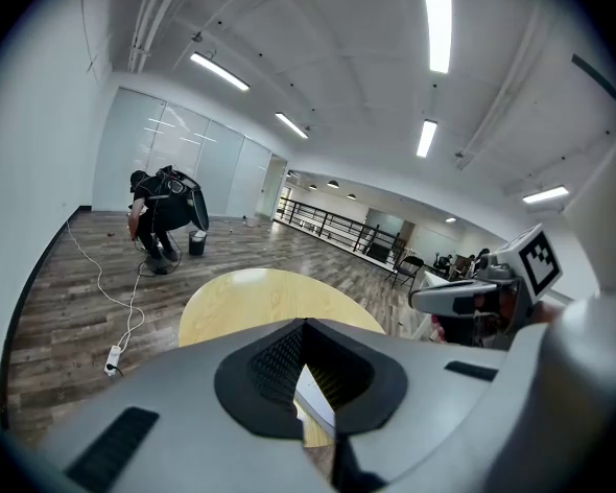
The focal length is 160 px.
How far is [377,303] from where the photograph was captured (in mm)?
2121

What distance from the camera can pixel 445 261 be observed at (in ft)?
13.190

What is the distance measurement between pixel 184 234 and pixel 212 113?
9.087ft

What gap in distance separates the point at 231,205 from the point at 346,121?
3.706m

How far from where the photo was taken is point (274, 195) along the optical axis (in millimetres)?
5300

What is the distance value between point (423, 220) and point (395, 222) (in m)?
0.872

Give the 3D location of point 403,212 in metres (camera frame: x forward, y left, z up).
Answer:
(4.354, -2.916, 1.030)

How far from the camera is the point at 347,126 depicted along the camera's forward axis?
348.4cm

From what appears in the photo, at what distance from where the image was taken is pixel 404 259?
2.751 m

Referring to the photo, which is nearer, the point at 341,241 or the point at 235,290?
the point at 235,290

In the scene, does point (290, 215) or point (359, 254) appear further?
point (290, 215)

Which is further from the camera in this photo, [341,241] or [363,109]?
[341,241]

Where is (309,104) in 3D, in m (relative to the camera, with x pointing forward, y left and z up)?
(3.067, -0.062, 3.451)

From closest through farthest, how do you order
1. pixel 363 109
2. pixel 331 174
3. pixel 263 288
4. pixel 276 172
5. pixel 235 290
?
pixel 235 290
pixel 263 288
pixel 363 109
pixel 331 174
pixel 276 172

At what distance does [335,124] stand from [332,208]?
255.2 cm

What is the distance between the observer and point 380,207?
461.4cm

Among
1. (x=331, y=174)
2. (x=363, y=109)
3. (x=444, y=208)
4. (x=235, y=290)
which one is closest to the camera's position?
(x=235, y=290)

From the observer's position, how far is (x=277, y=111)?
11.323ft

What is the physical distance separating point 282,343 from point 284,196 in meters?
5.805

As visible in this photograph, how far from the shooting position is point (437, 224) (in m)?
3.971

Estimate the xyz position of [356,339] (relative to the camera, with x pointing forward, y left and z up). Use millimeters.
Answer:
(69, -24, -46)

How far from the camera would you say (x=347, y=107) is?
9.055 feet

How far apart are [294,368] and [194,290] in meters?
1.526
